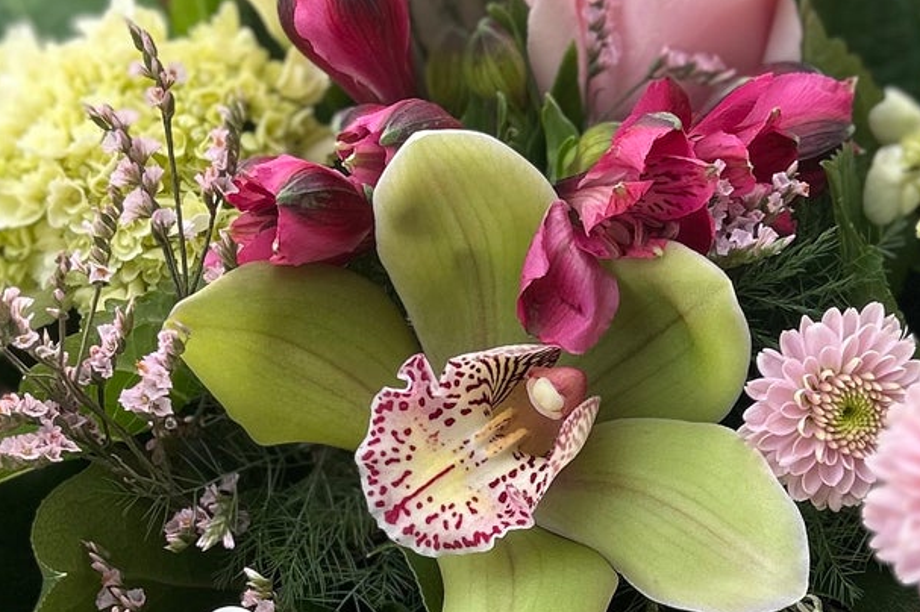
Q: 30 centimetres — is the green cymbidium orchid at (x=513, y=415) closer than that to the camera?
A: no
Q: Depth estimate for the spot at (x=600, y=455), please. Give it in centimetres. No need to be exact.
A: 45
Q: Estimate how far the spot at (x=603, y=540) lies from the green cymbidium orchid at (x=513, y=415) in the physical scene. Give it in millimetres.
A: 24
